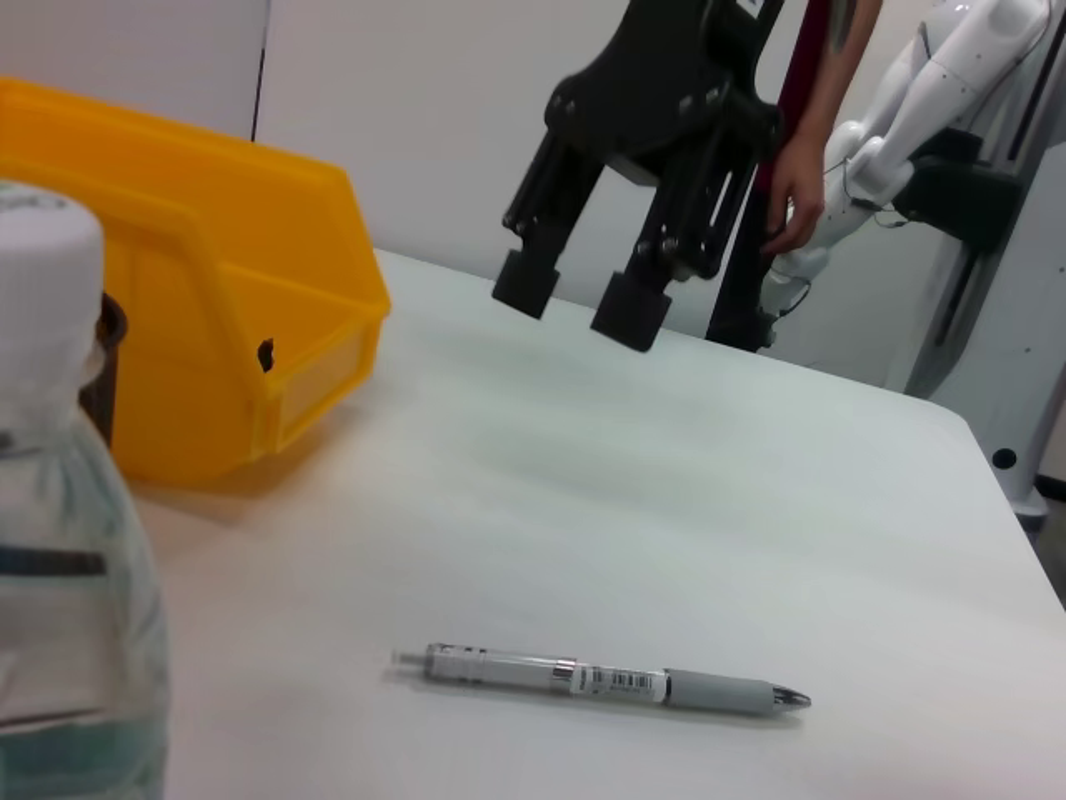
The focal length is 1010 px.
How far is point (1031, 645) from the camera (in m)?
0.46
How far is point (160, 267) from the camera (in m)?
0.37
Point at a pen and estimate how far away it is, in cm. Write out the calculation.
Position in the image: (608, 679)
Opposite edges: (394, 657), (809, 704)
Apparent size = √((809 − 394)² + (704 − 657)²) = 418 px
Physical size ≈ 14.9 cm
Distance from the camera = focal length × physical size ÷ apparent size = 1010 × 14.9 ÷ 418 = 36.0 cm
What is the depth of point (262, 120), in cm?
83.0
